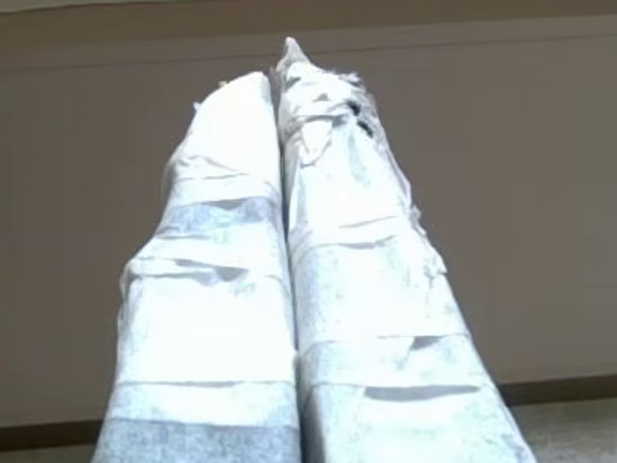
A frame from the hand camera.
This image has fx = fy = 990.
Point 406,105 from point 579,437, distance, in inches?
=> 15.1
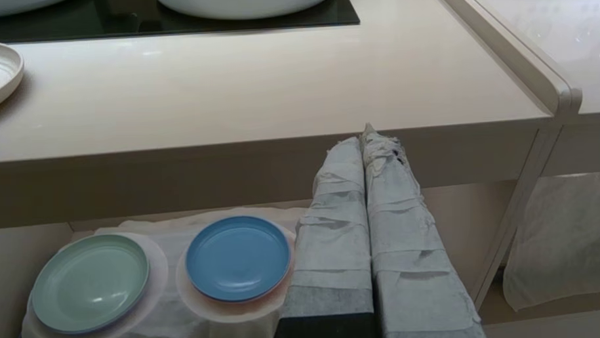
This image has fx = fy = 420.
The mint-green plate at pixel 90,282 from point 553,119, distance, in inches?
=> 31.5
